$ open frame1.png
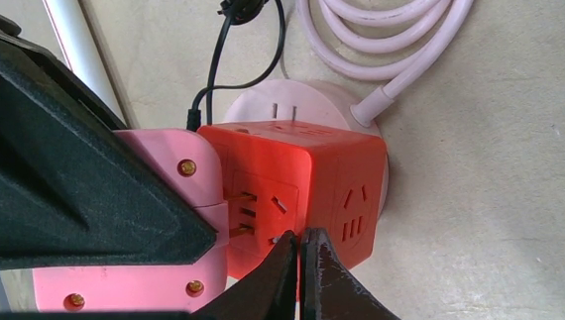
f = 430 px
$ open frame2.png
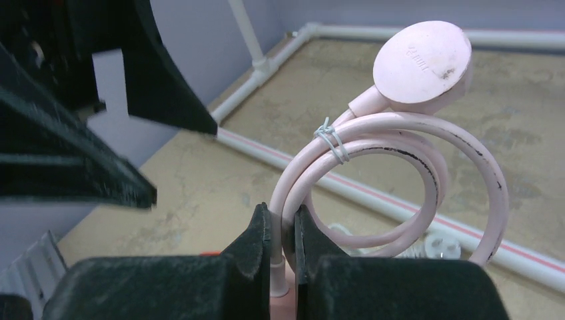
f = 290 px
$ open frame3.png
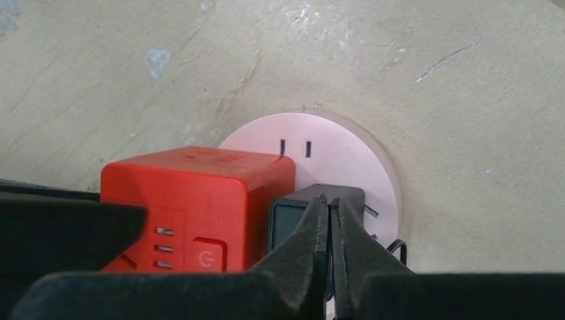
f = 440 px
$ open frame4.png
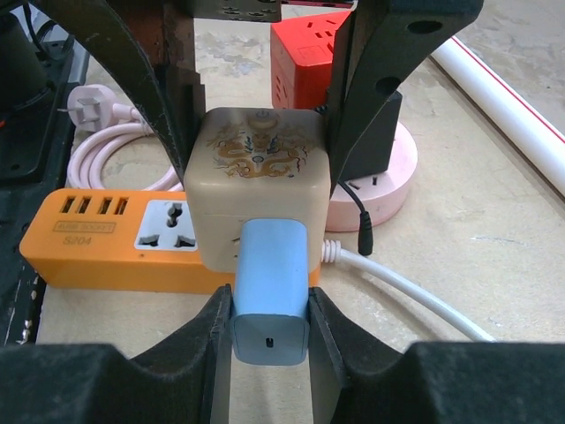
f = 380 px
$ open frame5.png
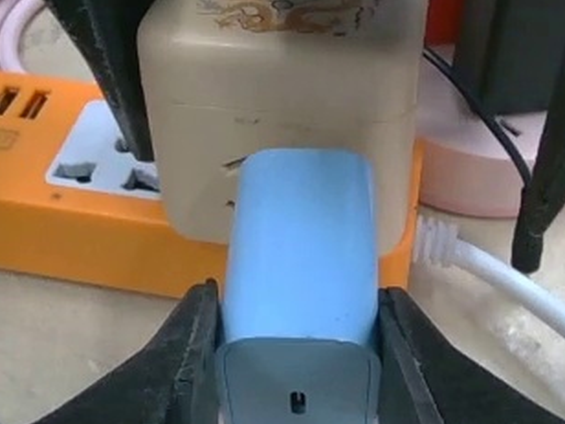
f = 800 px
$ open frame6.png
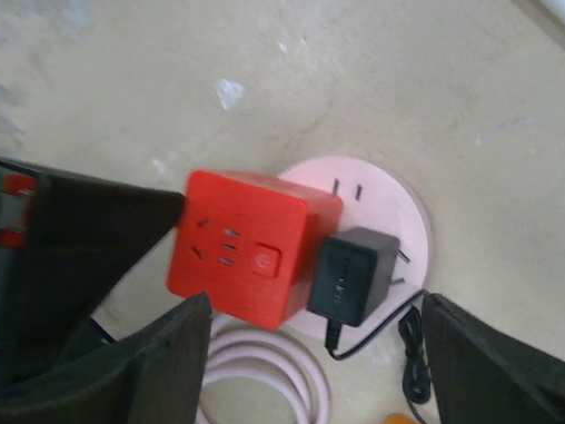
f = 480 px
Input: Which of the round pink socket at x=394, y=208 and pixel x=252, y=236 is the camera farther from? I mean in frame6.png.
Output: round pink socket at x=394, y=208
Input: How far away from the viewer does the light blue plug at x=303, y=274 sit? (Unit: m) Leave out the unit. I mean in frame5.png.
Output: 0.131
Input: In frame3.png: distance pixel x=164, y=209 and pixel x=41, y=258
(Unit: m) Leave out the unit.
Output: 0.039
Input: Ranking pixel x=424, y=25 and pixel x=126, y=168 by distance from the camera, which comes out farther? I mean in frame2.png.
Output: pixel x=126, y=168
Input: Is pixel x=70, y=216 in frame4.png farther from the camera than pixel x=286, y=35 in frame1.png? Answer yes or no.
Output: no
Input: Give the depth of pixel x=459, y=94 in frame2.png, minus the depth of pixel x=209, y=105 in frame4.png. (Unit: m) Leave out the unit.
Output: -0.225
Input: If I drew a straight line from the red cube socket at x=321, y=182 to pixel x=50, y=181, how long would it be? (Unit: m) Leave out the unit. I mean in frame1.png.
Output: 0.080
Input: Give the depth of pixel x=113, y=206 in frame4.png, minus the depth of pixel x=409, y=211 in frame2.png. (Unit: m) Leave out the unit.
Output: -0.118
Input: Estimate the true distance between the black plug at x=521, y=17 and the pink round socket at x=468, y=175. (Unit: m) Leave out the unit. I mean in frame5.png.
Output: 0.050
